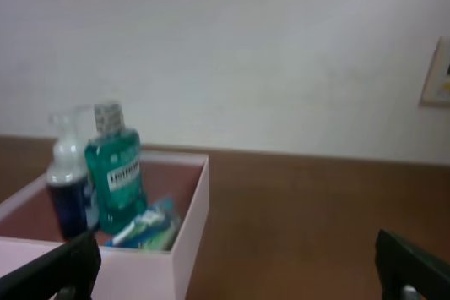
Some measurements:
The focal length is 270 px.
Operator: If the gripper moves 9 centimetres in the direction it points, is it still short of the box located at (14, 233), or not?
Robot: yes
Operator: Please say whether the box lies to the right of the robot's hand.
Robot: no
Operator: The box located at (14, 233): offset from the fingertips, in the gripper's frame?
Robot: left 23.5 centimetres, down 13.7 centimetres and forward 15.5 centimetres
